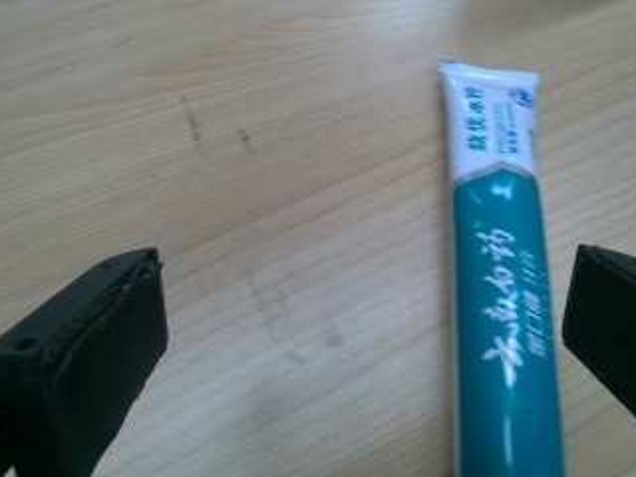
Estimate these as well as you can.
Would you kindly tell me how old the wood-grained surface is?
I'm sorry, but I can't tell the age of the surface from a photo.

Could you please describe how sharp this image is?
Soft and slightly blurry.

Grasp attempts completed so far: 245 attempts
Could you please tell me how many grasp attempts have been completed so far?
So far, 245 grasp attempts have been completed.

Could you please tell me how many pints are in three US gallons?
There are 24 US pints in three US gallons.

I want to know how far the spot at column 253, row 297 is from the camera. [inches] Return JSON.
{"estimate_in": 6.6}

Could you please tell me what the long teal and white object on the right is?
It appears to be a tube of toothpaste with Chinese writing on it.

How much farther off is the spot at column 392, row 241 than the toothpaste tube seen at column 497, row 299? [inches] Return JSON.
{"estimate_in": 1.4}

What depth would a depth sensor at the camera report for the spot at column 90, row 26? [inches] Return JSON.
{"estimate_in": 9.5}

